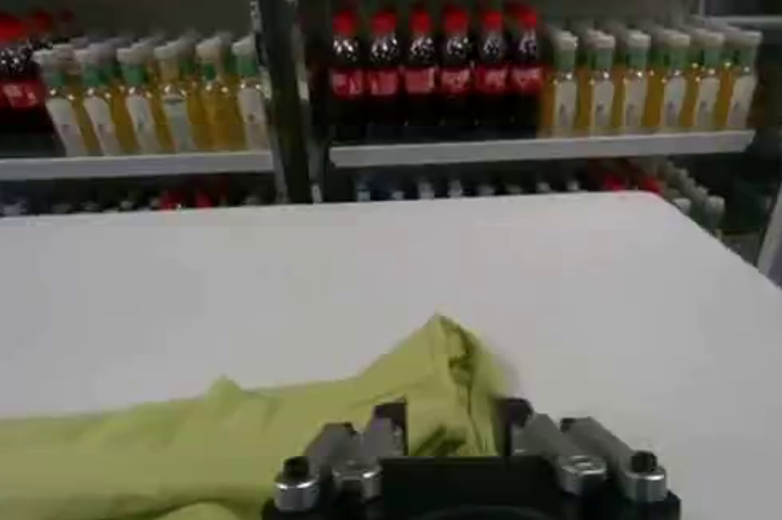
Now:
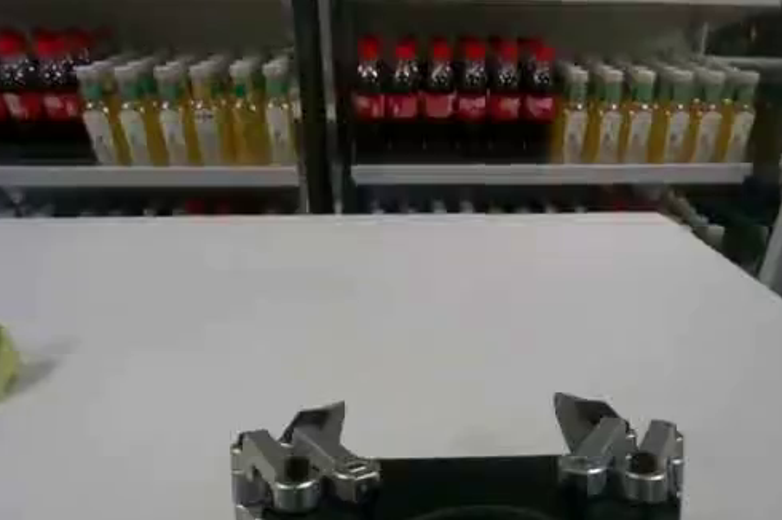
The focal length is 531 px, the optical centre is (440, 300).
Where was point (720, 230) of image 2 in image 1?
[720, 203]
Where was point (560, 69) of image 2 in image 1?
[549, 37]
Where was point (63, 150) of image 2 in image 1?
[28, 141]
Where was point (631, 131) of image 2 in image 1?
[625, 101]
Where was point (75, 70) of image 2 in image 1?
[35, 56]
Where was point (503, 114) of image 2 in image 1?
[488, 87]
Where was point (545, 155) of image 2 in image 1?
[534, 129]
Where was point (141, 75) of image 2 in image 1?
[104, 59]
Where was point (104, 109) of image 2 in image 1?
[68, 96]
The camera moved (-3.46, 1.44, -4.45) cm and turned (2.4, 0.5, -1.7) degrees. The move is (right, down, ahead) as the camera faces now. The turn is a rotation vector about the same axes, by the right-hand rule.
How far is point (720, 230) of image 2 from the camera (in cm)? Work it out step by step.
Match in image 1: (720, 203)
Lens distortion: small
Without the rotation = (720, 203) rotated by (-2.4, -0.5, 1.7) degrees = (715, 234)
Disparity in x = 715 - 720 = -5 px, too small to triangulate
Depth ≈ 123.5 cm
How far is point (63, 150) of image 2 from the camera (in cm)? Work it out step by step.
Match in image 1: (28, 141)
Lens distortion: small
Without the rotation = (28, 141) rotated by (-2.4, -0.5, 1.7) degrees = (30, 152)
Disparity in x = 30 - 63 = -33 px
Pixels from centre = 30 - 440 = -410 px
Depth = (focal length × move right - pixels from centre × move ahead) / disparity = (531 × (-3.46) - (-410) × (-4.45)) / (-33) = (-1837.26 - 1824.5) / (-33) = -3661.76 / (-33) = 111.0 cm
